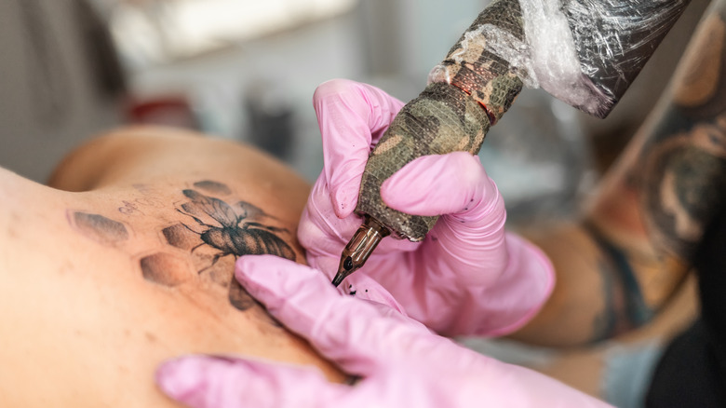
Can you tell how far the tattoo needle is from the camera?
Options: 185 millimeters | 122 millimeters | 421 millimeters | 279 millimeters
279 millimeters
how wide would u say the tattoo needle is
10 millimeters
